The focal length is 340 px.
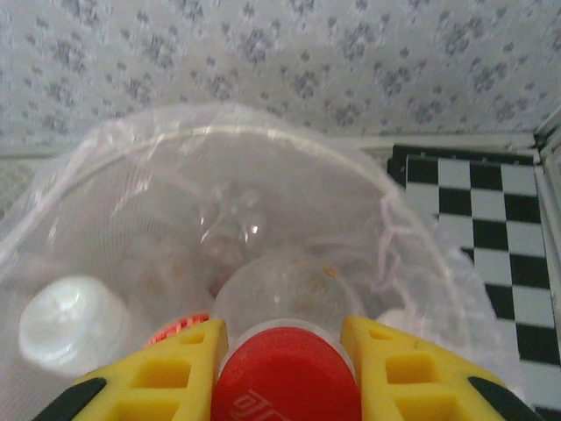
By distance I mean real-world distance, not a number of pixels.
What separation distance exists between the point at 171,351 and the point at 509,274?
1.418 ft

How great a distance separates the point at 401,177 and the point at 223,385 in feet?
1.403

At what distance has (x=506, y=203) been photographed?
0.425 meters

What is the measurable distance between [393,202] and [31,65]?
49.0 cm

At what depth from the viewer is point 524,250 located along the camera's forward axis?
401 millimetres

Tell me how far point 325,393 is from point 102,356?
0.173 metres

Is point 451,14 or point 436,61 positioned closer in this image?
point 451,14

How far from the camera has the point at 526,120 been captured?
0.505 metres

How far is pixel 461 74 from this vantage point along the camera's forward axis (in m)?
0.426

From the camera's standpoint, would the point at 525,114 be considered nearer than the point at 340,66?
No

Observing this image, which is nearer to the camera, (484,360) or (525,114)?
(484,360)

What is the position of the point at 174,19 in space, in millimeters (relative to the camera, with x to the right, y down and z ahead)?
(-116, -207, 367)

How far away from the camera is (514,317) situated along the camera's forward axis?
375mm

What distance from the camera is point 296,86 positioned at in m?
0.455

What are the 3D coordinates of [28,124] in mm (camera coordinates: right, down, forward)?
(-410, -139, 549)

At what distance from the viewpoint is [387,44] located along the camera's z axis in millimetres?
388

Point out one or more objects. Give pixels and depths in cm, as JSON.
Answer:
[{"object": "bag", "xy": [412, 228], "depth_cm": 17.3}, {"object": "red bottle", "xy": [285, 399], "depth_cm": 6.7}]

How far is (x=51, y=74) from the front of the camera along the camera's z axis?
1.458 feet
